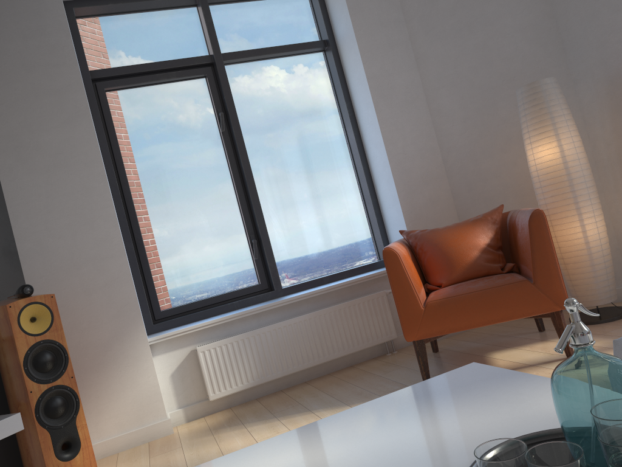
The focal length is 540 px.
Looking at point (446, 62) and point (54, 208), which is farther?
point (446, 62)

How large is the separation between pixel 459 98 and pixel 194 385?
9.19 ft

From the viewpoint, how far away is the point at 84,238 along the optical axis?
332cm

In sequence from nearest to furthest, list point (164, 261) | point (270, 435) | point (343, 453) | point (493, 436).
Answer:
point (493, 436) < point (343, 453) < point (270, 435) < point (164, 261)

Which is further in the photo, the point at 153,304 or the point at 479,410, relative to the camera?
the point at 153,304

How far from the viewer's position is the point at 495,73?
3.92 metres

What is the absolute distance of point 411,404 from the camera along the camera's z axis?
137 centimetres

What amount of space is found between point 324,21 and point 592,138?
2.20m

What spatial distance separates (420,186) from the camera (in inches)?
160

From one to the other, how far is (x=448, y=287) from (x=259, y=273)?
1.52 metres

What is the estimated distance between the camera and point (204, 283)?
3.97 m

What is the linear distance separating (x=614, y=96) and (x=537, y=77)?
54cm

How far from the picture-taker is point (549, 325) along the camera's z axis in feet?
11.7

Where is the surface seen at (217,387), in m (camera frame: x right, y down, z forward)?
(-0.61, 1.00, 3.51)

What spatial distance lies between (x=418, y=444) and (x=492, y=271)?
2154 millimetres

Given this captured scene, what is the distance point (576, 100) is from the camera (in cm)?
371

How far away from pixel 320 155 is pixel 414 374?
1925 mm

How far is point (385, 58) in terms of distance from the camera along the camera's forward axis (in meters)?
4.09

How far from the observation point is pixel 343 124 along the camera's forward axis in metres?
4.44

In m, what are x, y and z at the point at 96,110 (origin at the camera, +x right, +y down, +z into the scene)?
(-1.49, -0.86, 3.75)

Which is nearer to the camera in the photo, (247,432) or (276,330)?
(247,432)

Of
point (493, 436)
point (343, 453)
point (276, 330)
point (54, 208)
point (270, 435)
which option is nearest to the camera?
point (493, 436)

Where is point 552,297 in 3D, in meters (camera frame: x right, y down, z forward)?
(1.24, 0.33, 2.77)
